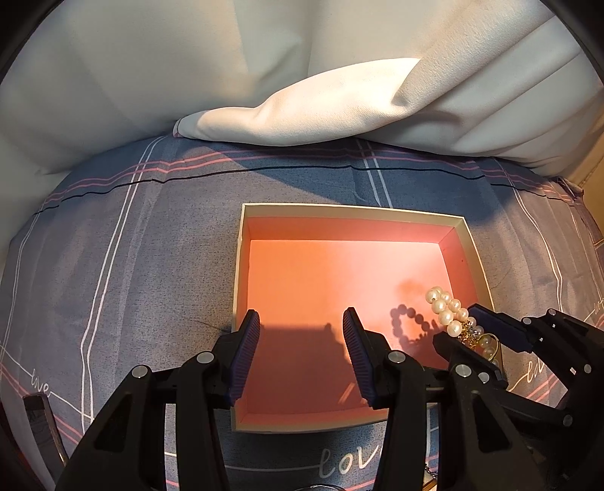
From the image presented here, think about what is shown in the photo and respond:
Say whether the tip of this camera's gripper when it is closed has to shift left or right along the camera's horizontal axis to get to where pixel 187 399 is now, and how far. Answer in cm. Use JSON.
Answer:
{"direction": "left", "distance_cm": 3.3}

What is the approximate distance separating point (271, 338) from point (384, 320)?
0.09m

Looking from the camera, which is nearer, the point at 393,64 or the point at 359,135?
the point at 393,64

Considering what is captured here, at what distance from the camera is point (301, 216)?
0.588 feet

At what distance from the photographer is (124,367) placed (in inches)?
5.59

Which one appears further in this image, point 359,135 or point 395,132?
point 359,135

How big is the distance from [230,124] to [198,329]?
200mm

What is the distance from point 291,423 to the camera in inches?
4.29

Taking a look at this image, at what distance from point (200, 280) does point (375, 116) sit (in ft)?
0.62

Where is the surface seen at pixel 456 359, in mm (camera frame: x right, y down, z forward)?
(87, 59, 100)

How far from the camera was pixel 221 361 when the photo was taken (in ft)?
0.24

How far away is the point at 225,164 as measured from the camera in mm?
255

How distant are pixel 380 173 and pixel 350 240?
0.11 metres

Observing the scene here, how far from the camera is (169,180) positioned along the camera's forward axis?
0.816 ft

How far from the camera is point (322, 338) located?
0.17 meters

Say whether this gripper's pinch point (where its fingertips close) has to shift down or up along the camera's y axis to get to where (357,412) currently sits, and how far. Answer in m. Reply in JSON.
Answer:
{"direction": "down", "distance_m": 0.075}

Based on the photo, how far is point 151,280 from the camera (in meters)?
0.19

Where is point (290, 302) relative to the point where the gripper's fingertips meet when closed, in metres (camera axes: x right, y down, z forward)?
(-0.009, 0.004, 0.053)

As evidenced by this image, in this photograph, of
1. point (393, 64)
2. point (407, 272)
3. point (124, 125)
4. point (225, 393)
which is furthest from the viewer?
point (124, 125)

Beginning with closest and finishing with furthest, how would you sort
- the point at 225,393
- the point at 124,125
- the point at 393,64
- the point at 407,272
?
the point at 225,393 < the point at 393,64 < the point at 407,272 < the point at 124,125

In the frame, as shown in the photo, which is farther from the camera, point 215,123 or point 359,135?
point 359,135

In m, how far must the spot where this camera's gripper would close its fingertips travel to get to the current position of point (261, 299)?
0.06

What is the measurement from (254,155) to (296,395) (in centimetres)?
25.7

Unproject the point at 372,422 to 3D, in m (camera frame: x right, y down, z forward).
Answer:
(0.040, 0.096, 0.103)

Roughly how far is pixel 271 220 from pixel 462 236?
17.8 cm

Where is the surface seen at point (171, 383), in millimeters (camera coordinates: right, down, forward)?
(-46, 45, 63)

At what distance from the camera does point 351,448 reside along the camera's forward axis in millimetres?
127
